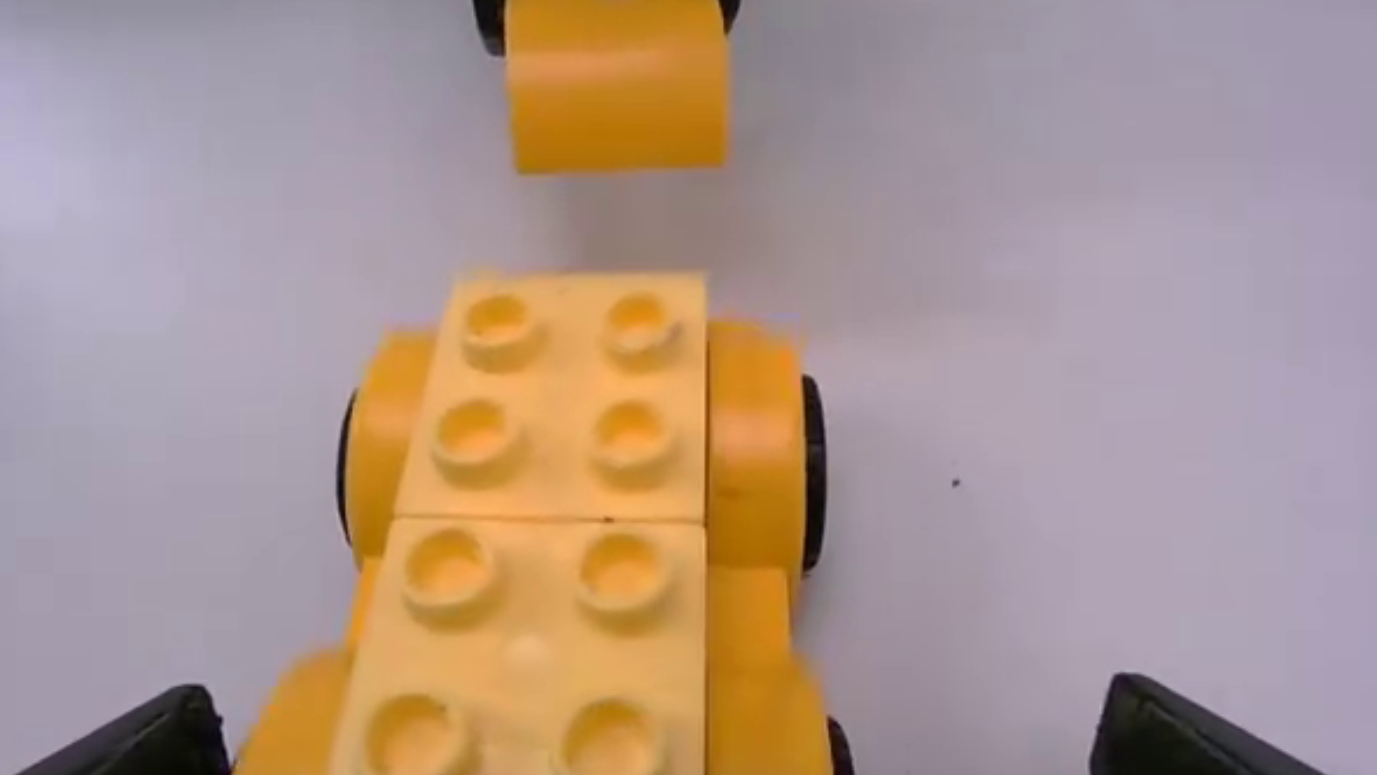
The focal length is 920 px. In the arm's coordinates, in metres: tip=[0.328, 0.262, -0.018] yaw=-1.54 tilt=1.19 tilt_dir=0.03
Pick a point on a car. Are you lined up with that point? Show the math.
Car: at (537, 624)
Going straight down, the gripper lands at: (660, 733)
Gap right in the image ≈ -0.011 m
Gap up in the image ≈ 0.001 m
Image right, in the arm's axes = (cos(yaw), sin(yaw)) = (cos(-1.54), sin(-1.54)) = (0.031, -1.000)
Image up, in the arm's axes = (-sin(yaw), cos(yaw)) = (1.000, 0.031)
Move = gap right × image right + gap up × image up = -0.011 × (0.031, -1.000) + 0.001 × (1.000, 0.031) = (0.001, 0.011) m
Goal = tip + move = (0.328, 0.262) + (0.001, 0.011) = (0.329, 0.273) m
Distance to move = √(0.001² + 0.011²) = 0.011 m
Lined up (within 0.02 m)? 0.011 < 0.02, so yes
